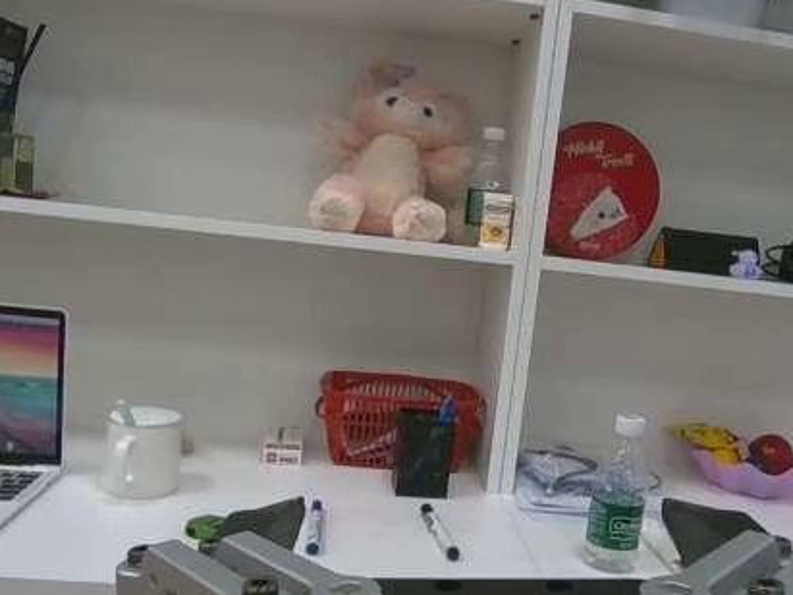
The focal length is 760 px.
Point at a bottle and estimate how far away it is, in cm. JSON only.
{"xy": [618, 499], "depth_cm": 84.6}
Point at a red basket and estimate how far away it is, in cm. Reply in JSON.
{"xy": [361, 402], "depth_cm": 111.7}
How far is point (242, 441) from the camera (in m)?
1.21
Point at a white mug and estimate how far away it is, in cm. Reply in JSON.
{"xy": [145, 449], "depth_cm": 91.5}
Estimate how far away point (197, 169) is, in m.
1.22
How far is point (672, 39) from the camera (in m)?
1.08
